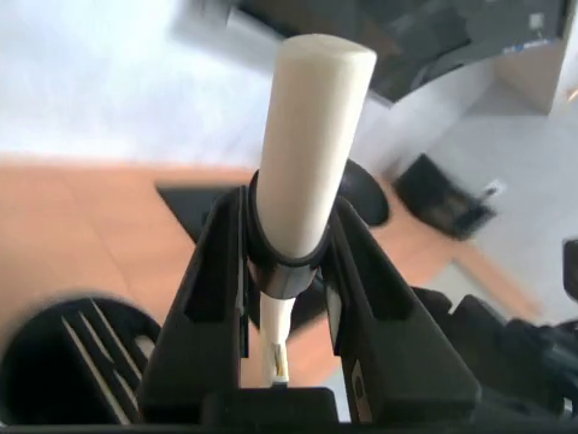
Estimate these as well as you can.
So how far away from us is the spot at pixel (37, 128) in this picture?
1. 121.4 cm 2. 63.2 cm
2
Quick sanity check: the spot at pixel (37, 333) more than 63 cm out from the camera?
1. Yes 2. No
2
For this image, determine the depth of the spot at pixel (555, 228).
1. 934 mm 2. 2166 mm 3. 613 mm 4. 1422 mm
4
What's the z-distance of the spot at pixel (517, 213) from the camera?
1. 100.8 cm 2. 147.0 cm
2
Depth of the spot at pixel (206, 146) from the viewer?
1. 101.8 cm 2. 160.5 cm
1
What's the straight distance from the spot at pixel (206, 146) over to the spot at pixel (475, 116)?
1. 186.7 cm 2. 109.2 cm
2
